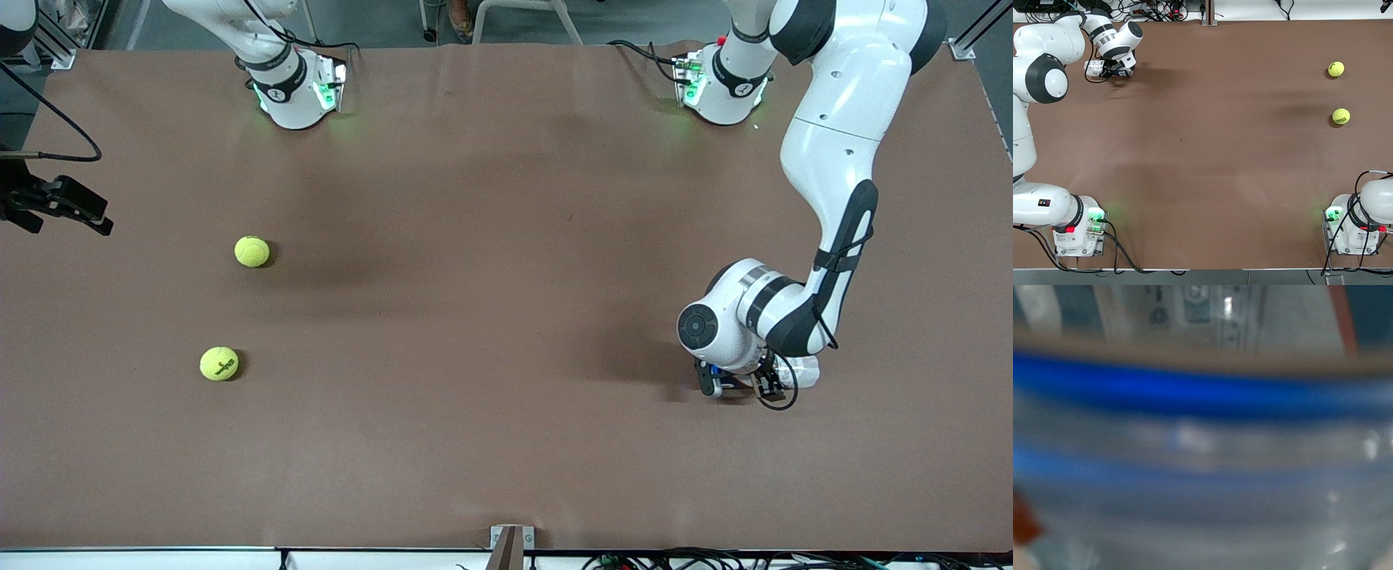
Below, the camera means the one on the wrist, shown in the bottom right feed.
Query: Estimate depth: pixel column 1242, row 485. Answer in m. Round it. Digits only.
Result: 0.21
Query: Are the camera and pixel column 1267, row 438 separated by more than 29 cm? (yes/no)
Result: No.
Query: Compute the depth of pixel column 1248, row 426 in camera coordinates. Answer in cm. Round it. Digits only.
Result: 21
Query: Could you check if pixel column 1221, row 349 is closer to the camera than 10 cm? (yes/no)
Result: No.
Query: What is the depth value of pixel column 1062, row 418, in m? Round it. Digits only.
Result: 0.23
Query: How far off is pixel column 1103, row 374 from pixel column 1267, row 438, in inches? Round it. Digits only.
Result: 4
